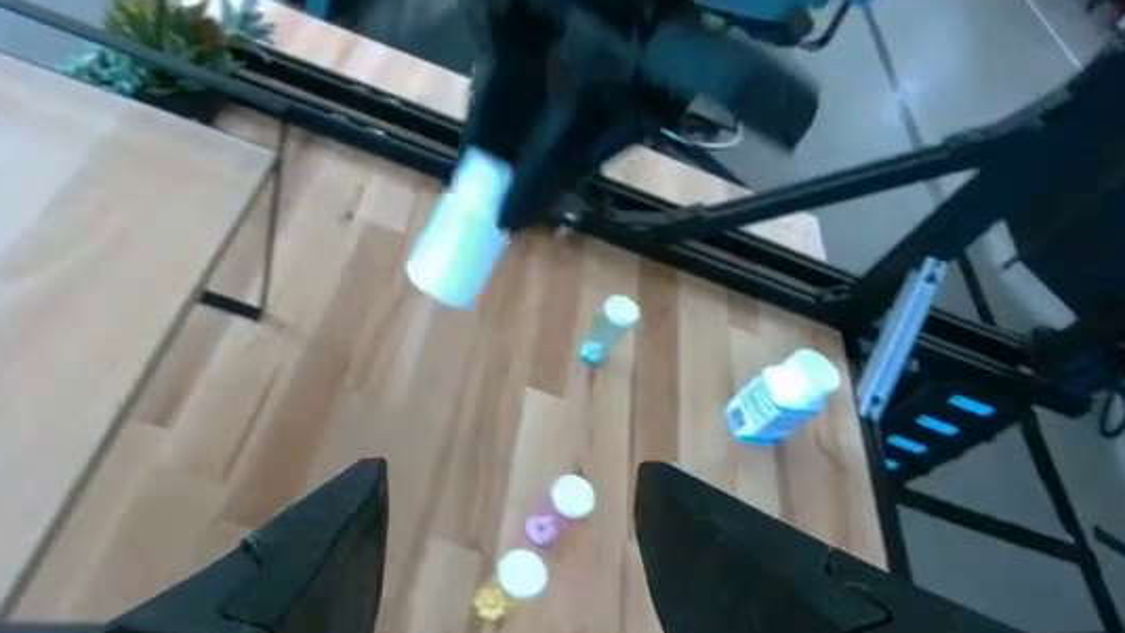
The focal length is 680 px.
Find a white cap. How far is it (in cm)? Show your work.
Location: (522, 570)
Edges: (504, 555), (541, 592)
Apparent size = sqrt((541 - 504)^2 + (592 - 555)^2) = 52 px
Physical size: about 2.9 cm
Depth = focal length * physical size / apparent size = 680 * 2.9 / 52 = 37.9 cm
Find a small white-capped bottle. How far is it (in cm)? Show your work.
Location: (783, 398)
Edges: (734, 435), (829, 361)
Apparent size = sqrt((829 - 734)^2 + (435 - 361)^2) = 120 px
Physical size: about 9.2 cm
Depth = focal length * physical size / apparent size = 680 * 9.2 / 120 = 52.1 cm
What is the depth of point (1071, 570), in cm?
173.5
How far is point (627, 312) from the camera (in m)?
0.523
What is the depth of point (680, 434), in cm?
54.7
